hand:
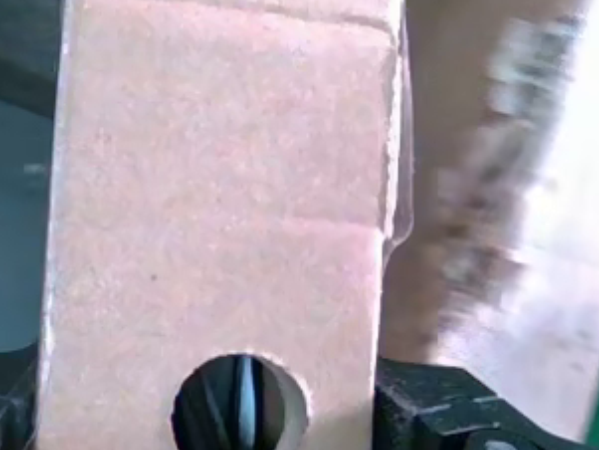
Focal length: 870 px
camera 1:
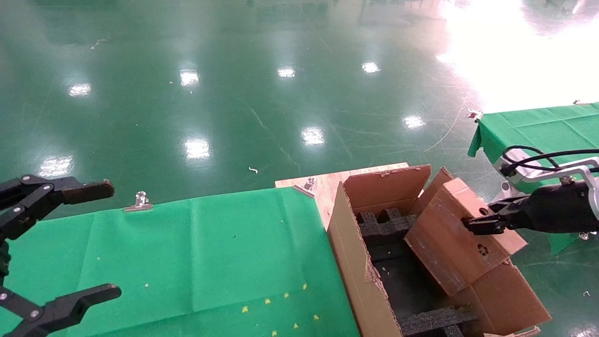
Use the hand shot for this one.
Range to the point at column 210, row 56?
0.133 m.
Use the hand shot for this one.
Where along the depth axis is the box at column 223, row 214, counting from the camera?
0.132 m.
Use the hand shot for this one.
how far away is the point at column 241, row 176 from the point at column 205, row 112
0.011 m.
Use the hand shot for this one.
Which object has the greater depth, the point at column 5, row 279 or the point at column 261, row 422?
The point at column 5, row 279.
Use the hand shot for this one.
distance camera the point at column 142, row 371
0.127 m.
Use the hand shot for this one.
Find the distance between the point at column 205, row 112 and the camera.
0.133 m.
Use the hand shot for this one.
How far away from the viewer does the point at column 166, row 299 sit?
0.129 m.
